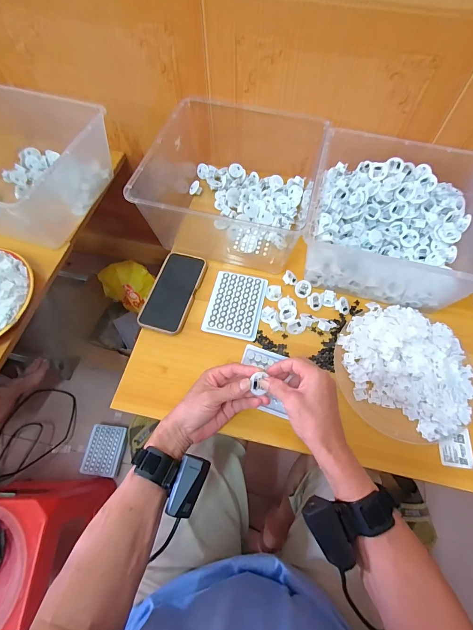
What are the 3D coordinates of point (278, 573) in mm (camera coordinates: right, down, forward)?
(59, 352, 415)

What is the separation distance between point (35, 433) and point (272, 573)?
2.472ft

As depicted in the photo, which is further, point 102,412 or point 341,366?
point 102,412

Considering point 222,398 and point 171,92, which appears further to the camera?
point 171,92

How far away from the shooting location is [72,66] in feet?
1.882

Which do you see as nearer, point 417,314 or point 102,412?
point 417,314

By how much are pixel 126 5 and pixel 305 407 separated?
65.1 cm

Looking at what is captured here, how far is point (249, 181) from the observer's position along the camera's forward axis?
658 mm

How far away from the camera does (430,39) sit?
43.5 centimetres

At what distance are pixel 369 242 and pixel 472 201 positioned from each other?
18.0 cm

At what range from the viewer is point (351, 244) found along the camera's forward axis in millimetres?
574

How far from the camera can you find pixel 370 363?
1.606 feet

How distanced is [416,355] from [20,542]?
73.5 centimetres

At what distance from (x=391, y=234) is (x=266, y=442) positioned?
0.441 meters

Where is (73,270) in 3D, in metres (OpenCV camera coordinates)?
(-0.626, -0.171, 1.192)

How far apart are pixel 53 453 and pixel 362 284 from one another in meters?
0.877

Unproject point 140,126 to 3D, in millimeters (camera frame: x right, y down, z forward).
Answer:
(-207, -410, 666)

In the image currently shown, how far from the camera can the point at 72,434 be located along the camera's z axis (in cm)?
87.3

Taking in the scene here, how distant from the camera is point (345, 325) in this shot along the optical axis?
531mm

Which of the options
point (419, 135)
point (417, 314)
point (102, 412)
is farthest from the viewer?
point (102, 412)

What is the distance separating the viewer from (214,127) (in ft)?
2.052

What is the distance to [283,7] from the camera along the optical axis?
1.442 feet

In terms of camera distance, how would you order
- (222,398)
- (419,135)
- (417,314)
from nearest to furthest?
1. (222,398)
2. (417,314)
3. (419,135)
